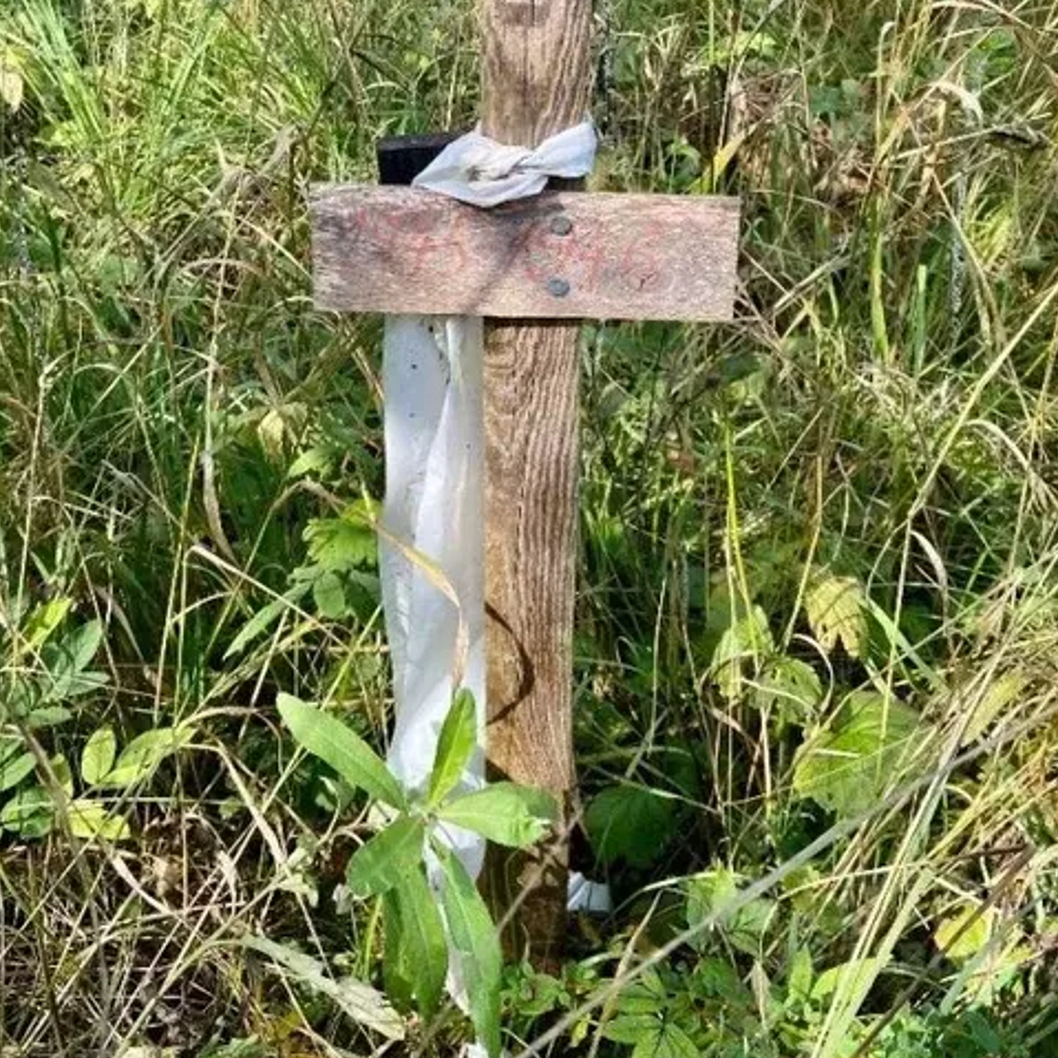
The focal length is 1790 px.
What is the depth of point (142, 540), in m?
1.694
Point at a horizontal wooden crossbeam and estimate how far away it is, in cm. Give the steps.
Location: (526, 257)
Edges: (314, 252), (734, 261)
Apparent span = sqrt((734 - 314)^2 + (261 - 252)^2) = 420 px
True span: about 29.0 cm
Distance = focal length * true span / apparent span = 1790 * 29.0 / 420 = 123.6 cm
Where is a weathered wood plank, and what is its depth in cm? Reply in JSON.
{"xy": [531, 385], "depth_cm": 128.8}
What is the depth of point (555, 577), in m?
1.337
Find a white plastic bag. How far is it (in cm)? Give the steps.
Location: (447, 473)
Edges: (467, 864), (480, 135)
Apparent span = sqrt((480 - 467)^2 + (864 - 135)^2) = 729 px
True span: about 54.8 cm
Distance = focal length * true span / apparent span = 1790 * 54.8 / 729 = 134.6 cm
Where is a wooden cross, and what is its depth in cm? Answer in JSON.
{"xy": [533, 321], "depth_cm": 127.0}
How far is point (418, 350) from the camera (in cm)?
130.0
